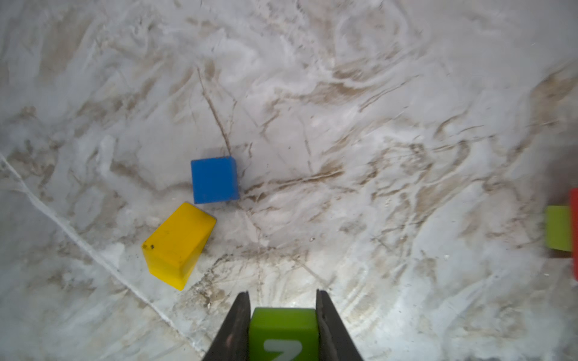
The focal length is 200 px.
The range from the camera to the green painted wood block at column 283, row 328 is 7.4 centimetres.
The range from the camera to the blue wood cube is 14.6 centimetres.
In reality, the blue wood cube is 3.2 centimetres wide.
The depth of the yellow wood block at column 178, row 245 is 13.7 centimetres.
